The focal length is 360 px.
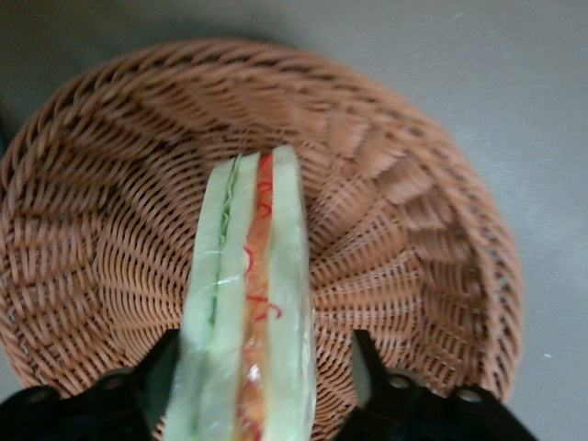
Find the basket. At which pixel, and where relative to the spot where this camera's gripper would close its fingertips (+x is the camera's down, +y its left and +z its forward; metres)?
(412, 212), offset (-0.059, -0.074, 0.024)

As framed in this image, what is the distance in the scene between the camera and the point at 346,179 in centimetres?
19.9

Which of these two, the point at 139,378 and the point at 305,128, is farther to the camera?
the point at 305,128

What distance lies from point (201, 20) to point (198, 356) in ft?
0.569

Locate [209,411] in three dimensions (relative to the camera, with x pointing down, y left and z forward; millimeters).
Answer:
(67, 31, 128)

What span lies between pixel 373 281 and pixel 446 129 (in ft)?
0.313

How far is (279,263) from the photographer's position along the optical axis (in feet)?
0.497

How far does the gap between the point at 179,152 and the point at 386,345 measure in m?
0.173

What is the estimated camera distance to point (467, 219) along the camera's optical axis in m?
0.154

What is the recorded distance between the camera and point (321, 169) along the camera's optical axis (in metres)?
0.197

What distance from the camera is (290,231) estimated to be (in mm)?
159

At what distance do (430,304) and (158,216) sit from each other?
173 mm

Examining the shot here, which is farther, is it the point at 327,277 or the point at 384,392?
the point at 327,277

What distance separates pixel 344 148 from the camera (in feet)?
0.602

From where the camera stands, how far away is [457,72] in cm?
18.7

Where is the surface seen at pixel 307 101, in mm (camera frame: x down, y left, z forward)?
(-55, -5, 157)

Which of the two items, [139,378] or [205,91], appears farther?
[205,91]

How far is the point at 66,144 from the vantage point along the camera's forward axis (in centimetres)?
17.9
